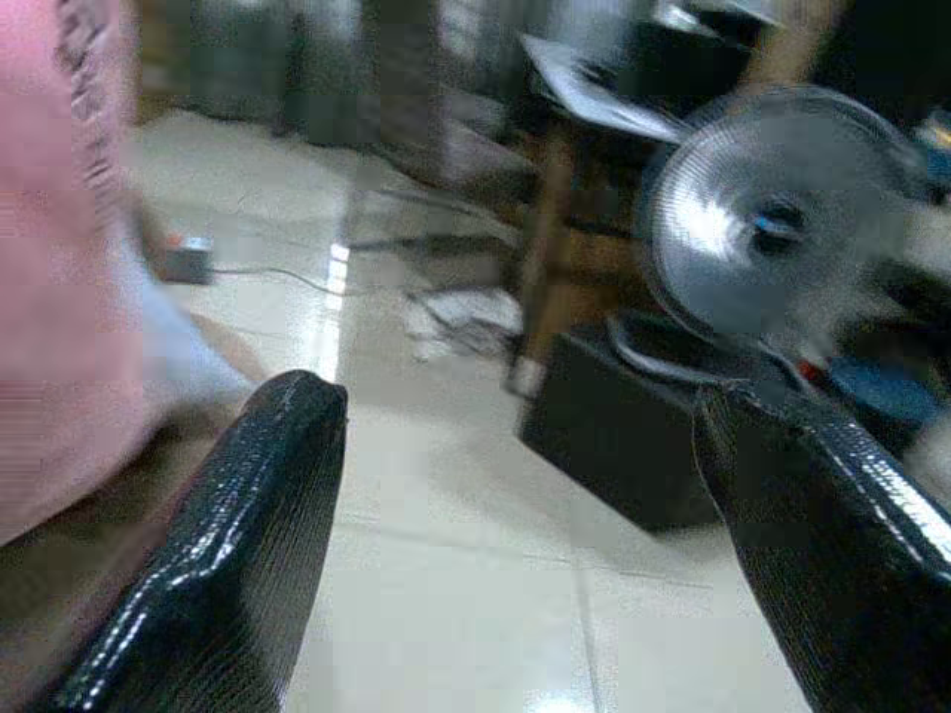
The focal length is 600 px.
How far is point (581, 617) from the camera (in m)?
1.007
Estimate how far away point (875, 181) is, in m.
0.974
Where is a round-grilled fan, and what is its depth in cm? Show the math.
Location: (767, 208)
Edge pixels: (690, 135), (849, 282)
Apparent span = sqrt((849 - 690)^2 + (282 - 135)^2) = 217 px
Real span: about 36.6 cm
Depth = focal length * real span / apparent span = 600 * 36.6 / 217 = 101.2 cm
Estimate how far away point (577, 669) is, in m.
0.940
